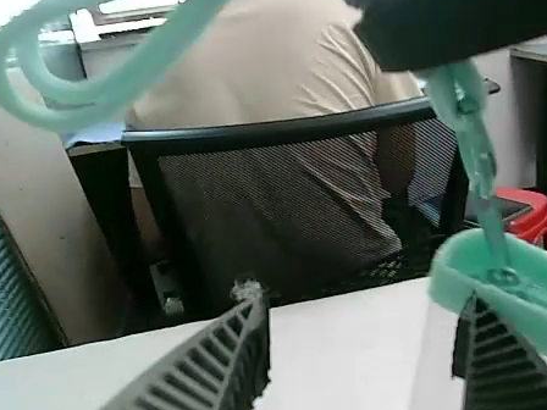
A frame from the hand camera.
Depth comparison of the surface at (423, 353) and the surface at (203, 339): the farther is the surface at (423, 353).
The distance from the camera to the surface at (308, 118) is 68.2cm.
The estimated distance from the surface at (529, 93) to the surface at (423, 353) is 218.0cm.
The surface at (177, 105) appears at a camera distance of 91.6cm.
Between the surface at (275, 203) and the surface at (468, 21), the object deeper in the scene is the surface at (275, 203).
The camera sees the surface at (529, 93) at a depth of 233.0cm.
